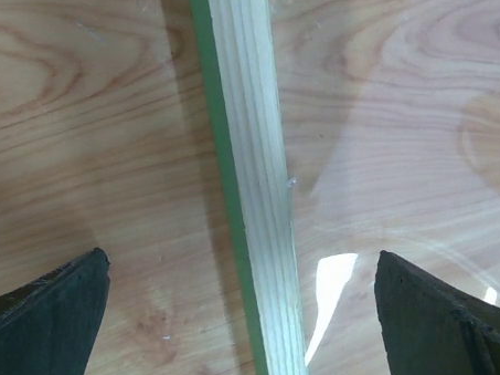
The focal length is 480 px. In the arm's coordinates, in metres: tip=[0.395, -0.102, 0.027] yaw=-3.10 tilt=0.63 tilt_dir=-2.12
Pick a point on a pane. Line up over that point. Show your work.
Pane: at (485, 56)
Where the gripper would land: (215, 236)
Gap right in the picture ≈ 0.111 m
Gap up in the picture ≈ 0.058 m
Picture right, in the arm's axes = (cos(yaw), sin(yaw)) = (cos(-3.10), sin(-3.10)) = (-0.999, -0.042)
Picture up, in the arm's axes = (-sin(yaw), cos(yaw)) = (0.042, -0.999)
Move = gap right * picture right + gap up * picture up = 0.111 * (-0.999, -0.042) + 0.058 * (0.042, -0.999) = (-0.108, -0.063) m
Goal = tip + move = (0.395, -0.102) + (-0.108, -0.063) = (0.287, -0.165) m
Length of the move = sqrt((-0.108)^2 + (-0.063)^2) = 0.125 m
Lined up before moving (within 0.02 m)? 0.125 >= 0.02, so no
